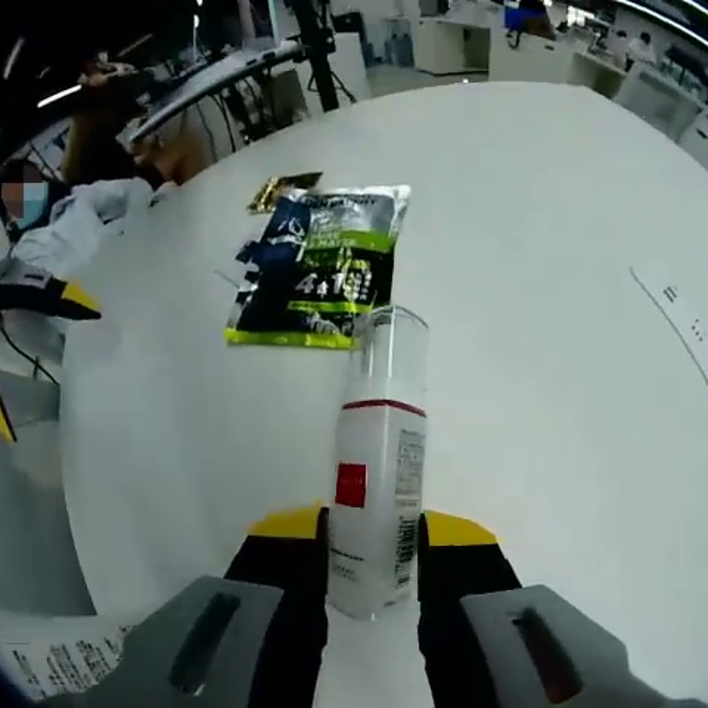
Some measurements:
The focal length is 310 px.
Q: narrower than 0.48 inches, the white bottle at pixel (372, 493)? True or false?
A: false
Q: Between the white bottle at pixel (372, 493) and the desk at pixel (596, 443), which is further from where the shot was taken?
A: desk
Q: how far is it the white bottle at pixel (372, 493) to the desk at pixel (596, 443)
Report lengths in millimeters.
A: 142
